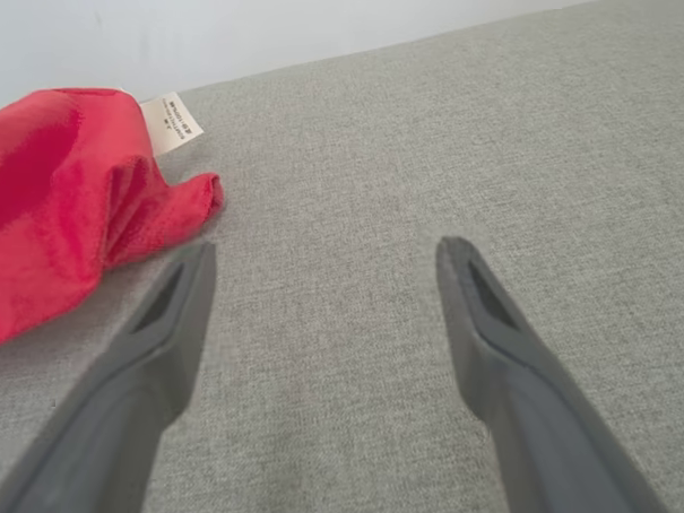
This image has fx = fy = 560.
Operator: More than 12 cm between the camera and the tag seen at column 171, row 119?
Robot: Yes.
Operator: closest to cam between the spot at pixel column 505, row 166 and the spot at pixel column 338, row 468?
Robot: spot at pixel column 338, row 468
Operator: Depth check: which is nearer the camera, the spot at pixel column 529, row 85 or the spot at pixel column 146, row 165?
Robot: spot at pixel column 146, row 165
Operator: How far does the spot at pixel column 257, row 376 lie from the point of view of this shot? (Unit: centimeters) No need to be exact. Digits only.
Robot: 18
